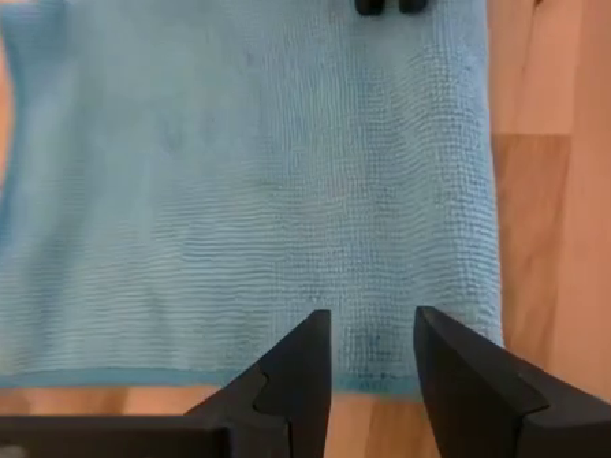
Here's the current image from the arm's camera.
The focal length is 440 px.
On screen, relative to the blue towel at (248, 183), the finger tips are lower.
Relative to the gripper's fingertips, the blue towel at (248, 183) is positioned 37 millimeters left, 26 millimeters up and 49 millimeters forward.
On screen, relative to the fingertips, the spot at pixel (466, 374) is lower.
